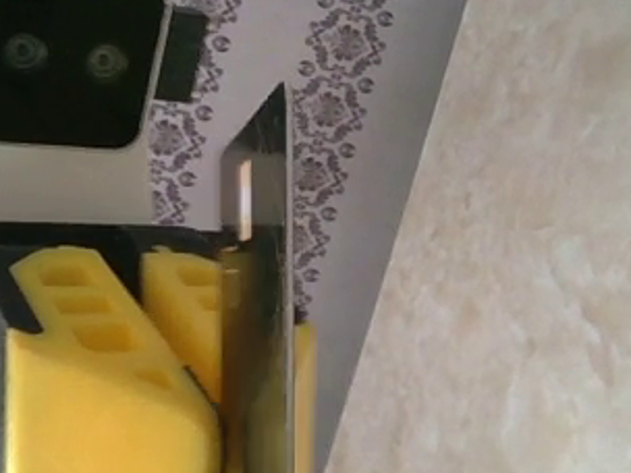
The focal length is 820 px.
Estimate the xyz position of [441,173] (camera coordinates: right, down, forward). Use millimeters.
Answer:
(95, -48, 629)

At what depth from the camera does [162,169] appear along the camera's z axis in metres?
0.702

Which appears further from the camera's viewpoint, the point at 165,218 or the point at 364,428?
the point at 165,218

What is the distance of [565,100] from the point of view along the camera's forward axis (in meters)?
0.483

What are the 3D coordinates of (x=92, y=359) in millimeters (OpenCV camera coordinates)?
(-35, 19, 128)

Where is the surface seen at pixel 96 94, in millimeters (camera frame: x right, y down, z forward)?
(-50, -33, 186)

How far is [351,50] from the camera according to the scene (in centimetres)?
71.5

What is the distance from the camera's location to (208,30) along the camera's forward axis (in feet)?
2.251

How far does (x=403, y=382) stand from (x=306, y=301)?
0.569 feet

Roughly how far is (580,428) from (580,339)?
0.148 ft

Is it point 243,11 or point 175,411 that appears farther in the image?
point 243,11

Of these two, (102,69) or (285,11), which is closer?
(102,69)

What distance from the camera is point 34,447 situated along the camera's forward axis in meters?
0.124

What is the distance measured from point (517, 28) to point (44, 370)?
1.643ft

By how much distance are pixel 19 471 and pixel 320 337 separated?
0.649 metres

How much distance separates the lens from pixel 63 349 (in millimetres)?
127

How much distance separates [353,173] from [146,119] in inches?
21.63

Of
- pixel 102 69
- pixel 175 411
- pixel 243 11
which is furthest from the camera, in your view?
pixel 243 11

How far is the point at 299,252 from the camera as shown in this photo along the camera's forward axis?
2.441 ft

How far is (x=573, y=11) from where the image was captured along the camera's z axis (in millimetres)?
496

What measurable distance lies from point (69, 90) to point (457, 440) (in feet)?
1.292

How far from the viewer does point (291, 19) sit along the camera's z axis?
0.698 metres

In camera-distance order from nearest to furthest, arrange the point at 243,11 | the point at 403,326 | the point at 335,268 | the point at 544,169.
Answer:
1. the point at 544,169
2. the point at 403,326
3. the point at 243,11
4. the point at 335,268
